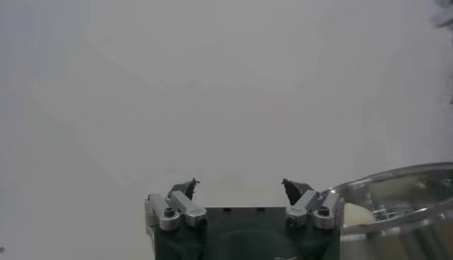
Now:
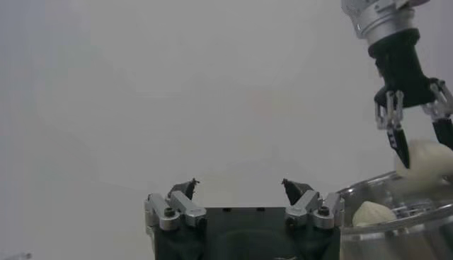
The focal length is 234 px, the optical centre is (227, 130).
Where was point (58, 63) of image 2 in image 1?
[39, 51]
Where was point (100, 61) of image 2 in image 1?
[85, 51]
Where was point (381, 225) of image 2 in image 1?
[363, 226]
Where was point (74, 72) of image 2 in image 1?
[57, 61]
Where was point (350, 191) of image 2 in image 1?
[333, 192]
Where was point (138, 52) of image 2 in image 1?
[125, 44]
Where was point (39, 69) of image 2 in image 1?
[18, 56]
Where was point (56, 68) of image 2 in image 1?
[37, 56]
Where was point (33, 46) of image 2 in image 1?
[12, 31]
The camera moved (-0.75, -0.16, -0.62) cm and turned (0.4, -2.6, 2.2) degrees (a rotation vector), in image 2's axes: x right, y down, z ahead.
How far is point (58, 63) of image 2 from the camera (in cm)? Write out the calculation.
In image 1: (39, 51)
Lens distortion: small
Without the rotation = (39, 51) rotated by (-0.4, 2.6, -2.2) degrees = (54, 62)
Parallax in x = 54 - 58 = -4 px, too small to triangulate
Depth by eye ≈ 65.0 cm
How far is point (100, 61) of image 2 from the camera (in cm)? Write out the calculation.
In image 1: (85, 51)
Lens distortion: small
Without the rotation = (85, 51) rotated by (-0.4, 2.6, -2.2) degrees = (97, 60)
Parallax in x = 97 - 100 = -3 px, too small to triangulate
Depth by eye ≈ 66.3 cm
